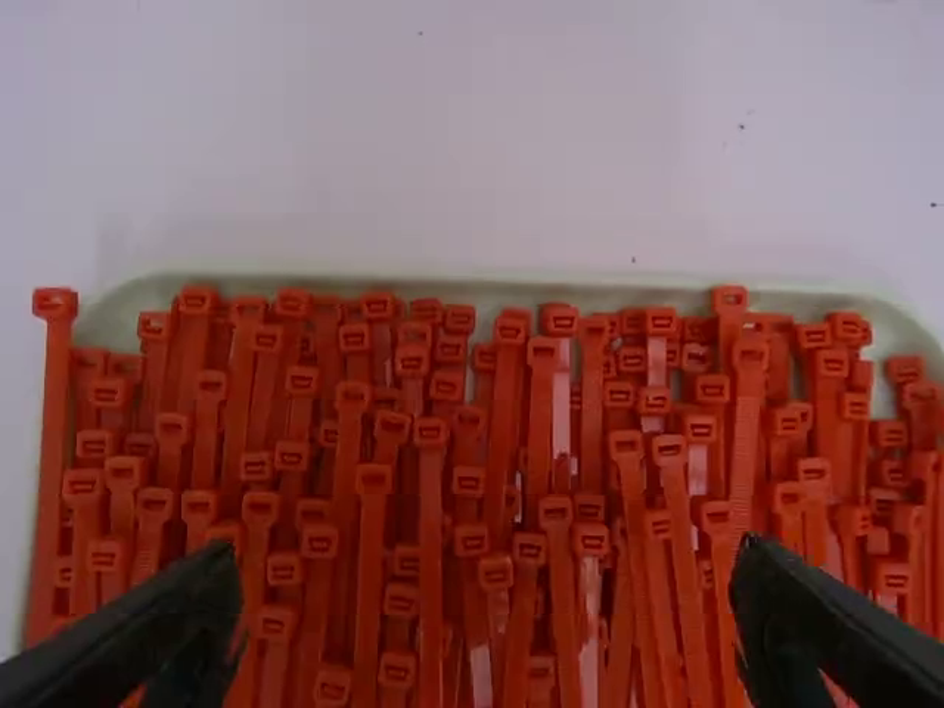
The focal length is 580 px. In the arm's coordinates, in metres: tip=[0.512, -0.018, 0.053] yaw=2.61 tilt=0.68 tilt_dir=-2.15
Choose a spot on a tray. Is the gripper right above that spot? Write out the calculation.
Tray: pixel (487, 282)
Where the gripper would land: (478, 539)
Offset right in the picture: about 0.002 m
Offset up in the picture: about 0.073 m
Picture right, in the arm's axes = (cos(yaw), sin(yaw)) = (cos(2.61), sin(2.61)) = (-0.862, 0.507)
Picture up, in the arm's axes = (-sin(yaw), cos(yaw)) = (-0.507, -0.862)
Move = offset right * picture right + offset up * picture up = 0.002 * (-0.862, 0.507) + 0.073 * (-0.507, -0.862) = (-0.039, -0.062) m
New position = tip + move = (0.512, -0.018) + (-0.039, -0.062) = (0.473, -0.080) m
Distance to move = sqrt((-0.039)^2 + (-0.062)^2) = 0.073 m
Lined up (within 0.02 m)? 0.073 >= 0.02, so no
